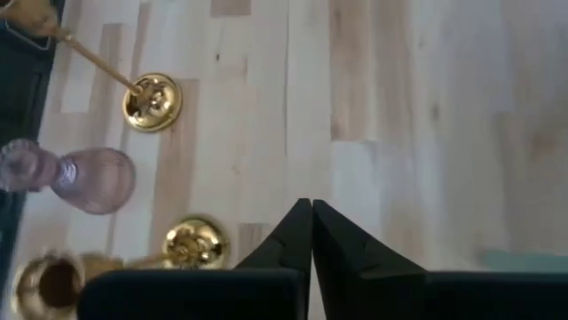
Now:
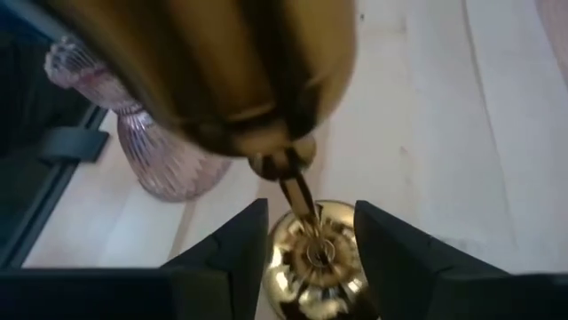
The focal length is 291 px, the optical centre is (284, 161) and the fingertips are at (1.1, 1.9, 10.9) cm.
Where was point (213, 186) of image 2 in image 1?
[127, 199]
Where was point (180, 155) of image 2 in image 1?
[100, 179]
